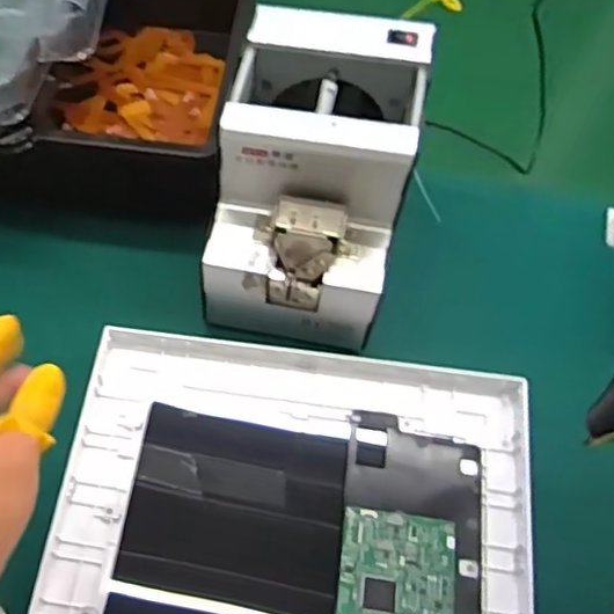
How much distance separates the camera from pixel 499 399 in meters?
0.52

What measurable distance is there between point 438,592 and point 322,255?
0.23 metres

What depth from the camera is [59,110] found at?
64.9 centimetres

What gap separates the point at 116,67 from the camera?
70.0 cm

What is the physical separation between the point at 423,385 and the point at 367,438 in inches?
2.38

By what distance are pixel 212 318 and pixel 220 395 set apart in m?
0.07

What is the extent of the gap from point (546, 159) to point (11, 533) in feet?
2.81

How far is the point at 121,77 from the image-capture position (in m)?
0.69

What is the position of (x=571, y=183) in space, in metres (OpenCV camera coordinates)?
(0.330, -0.148, 0.998)

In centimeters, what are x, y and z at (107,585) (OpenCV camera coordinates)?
(-13.0, 18.2, 41.2)

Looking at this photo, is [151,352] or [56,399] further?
[151,352]

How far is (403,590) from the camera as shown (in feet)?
1.38

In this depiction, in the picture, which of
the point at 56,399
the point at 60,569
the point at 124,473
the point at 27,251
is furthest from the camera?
the point at 27,251

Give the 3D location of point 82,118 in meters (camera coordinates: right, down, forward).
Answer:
(-0.210, -0.172, 0.645)

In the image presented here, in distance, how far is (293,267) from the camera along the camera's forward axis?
0.48 meters

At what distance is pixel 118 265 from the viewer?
2.335 ft

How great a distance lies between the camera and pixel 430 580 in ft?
1.40

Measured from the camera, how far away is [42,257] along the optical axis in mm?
698

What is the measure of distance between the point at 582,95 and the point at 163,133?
0.58 meters

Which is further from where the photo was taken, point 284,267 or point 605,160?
point 605,160

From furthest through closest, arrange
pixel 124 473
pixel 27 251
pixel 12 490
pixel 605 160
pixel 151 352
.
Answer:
pixel 605 160, pixel 27 251, pixel 151 352, pixel 124 473, pixel 12 490

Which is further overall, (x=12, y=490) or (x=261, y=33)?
(x=261, y=33)

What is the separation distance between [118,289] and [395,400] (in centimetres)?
33.1
